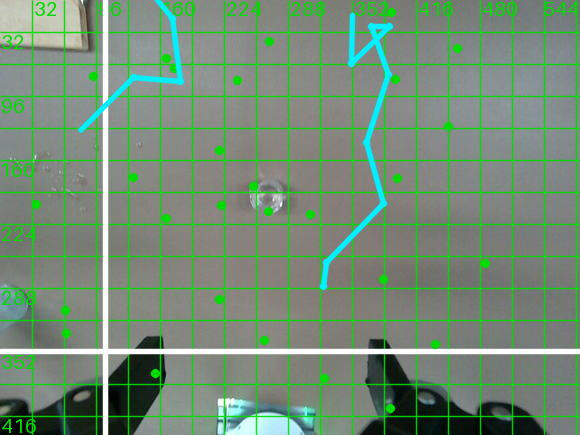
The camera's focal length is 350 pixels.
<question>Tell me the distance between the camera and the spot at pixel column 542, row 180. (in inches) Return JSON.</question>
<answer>{"answer_in": 22.1}</answer>
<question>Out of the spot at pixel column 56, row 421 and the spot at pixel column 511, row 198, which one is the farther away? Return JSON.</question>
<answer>{"answer": "spot at pixel column 511, row 198"}</answer>
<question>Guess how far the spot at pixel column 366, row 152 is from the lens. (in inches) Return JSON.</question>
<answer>{"answer_in": 22.0}</answer>
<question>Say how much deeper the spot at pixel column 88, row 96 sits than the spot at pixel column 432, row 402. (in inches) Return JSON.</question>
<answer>{"answer_in": 17.8}</answer>
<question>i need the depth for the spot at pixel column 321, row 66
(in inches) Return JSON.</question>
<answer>{"answer_in": 20.8}</answer>
